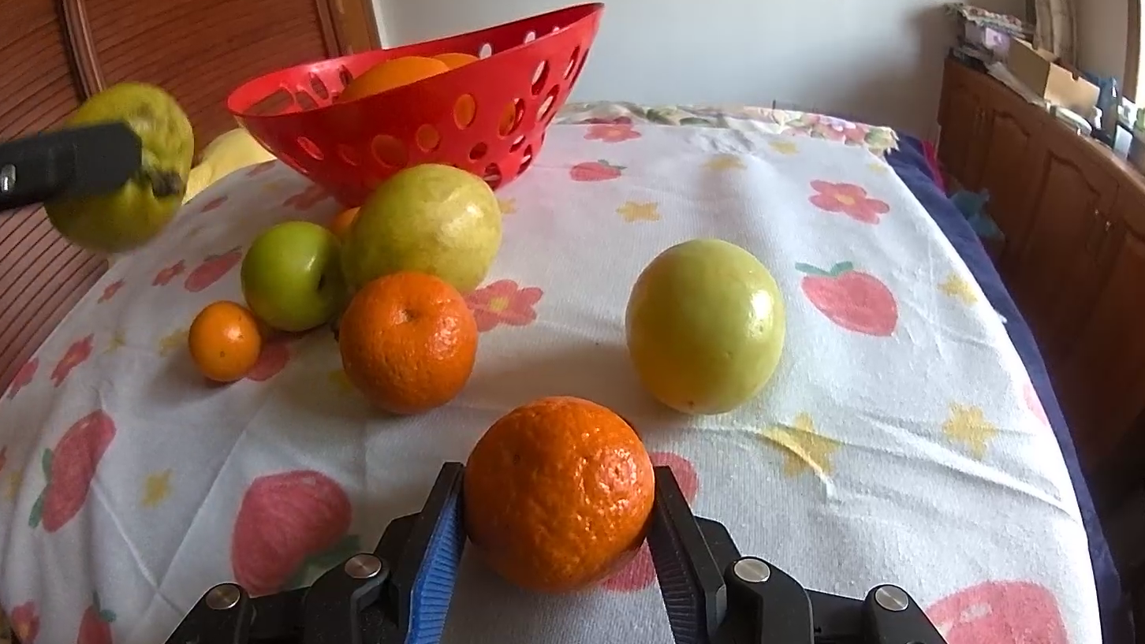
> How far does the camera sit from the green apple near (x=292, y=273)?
17.3cm
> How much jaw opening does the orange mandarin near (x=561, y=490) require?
4.0cm
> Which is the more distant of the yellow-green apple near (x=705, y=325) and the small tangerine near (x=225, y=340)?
the small tangerine
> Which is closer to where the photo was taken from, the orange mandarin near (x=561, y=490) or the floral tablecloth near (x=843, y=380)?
the orange mandarin
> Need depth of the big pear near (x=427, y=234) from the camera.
16.4cm
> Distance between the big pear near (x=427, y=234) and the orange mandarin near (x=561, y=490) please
11.0cm
